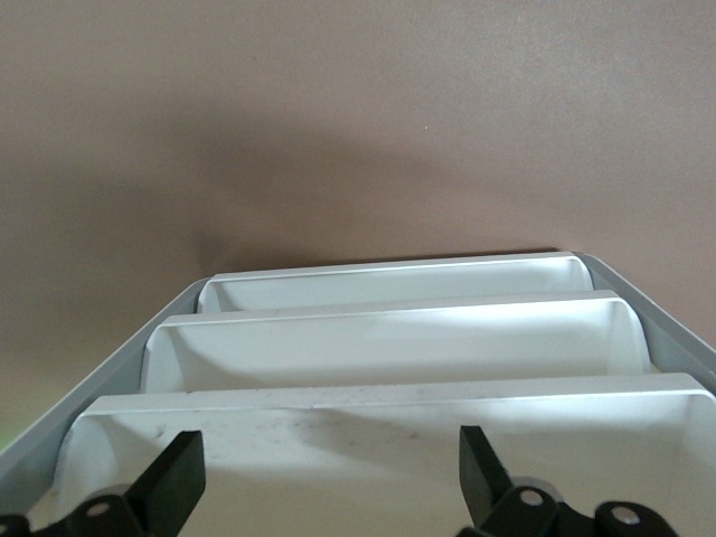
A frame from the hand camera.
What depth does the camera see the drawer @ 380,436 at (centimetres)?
17.4 centimetres from the camera.
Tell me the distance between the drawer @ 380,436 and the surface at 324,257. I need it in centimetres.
They're about 16.2 centimetres apart.
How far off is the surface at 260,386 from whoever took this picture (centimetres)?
Its depth is about 24.8 centimetres.
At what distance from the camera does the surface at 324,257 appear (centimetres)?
Close to 31.2 centimetres.
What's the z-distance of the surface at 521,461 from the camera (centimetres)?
17.1 centimetres.
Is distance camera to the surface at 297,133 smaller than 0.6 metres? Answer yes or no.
Yes
